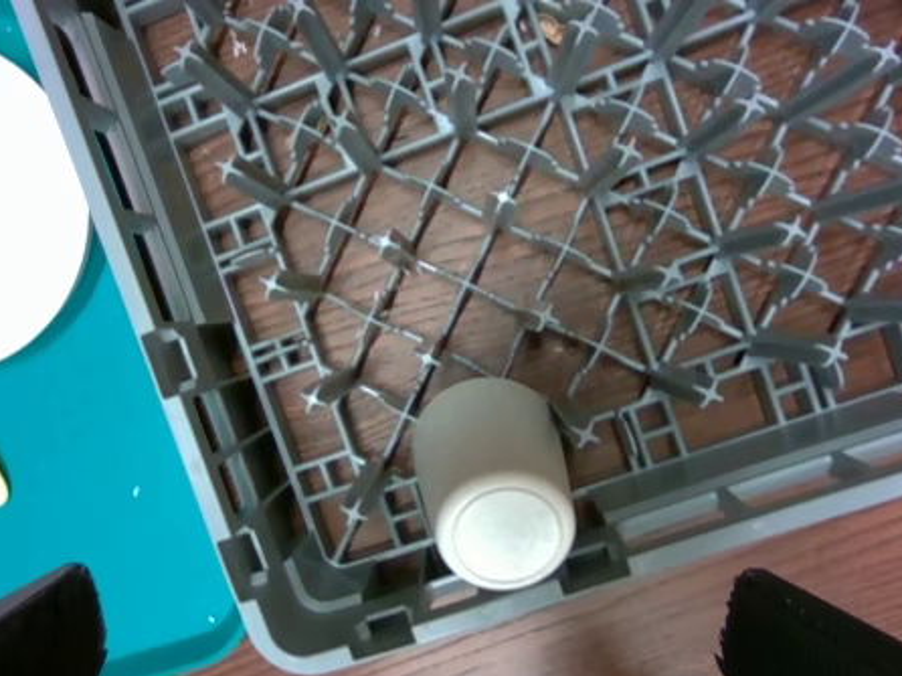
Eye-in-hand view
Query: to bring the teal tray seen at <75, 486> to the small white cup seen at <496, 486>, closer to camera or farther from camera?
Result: closer
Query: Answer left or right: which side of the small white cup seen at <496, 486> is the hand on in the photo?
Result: left
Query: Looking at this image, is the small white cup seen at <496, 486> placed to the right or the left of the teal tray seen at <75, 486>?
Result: right
